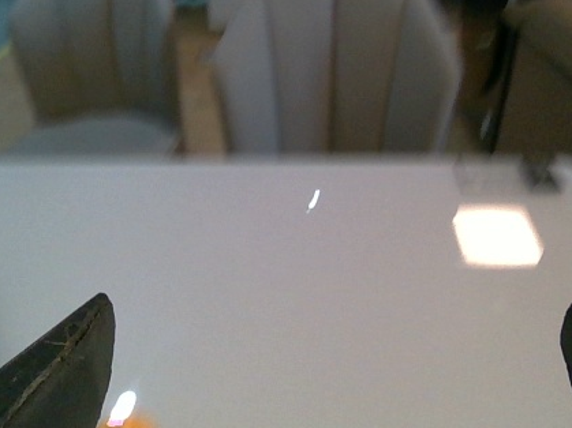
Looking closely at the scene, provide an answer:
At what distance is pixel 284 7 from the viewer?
97.5cm

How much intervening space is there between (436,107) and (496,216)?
31.8 centimetres

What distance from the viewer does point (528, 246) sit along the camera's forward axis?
24.27 inches

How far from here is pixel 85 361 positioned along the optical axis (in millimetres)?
88

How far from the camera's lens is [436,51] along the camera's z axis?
92.6cm

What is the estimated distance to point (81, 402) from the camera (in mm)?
88

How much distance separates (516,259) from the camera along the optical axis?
600 mm

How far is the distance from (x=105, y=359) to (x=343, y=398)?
16.02 inches

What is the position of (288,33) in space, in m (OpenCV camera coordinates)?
(0.005, -0.331, 0.982)

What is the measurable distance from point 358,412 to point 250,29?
2.368 ft

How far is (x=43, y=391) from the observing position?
7.7 centimetres

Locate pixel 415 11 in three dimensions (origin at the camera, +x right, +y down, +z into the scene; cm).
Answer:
(23.1, -36.2, 95.2)

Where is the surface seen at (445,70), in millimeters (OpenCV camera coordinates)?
(270, -244, 906)

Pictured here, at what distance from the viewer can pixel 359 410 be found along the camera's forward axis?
0.464 m

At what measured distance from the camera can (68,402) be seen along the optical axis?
0.276 feet
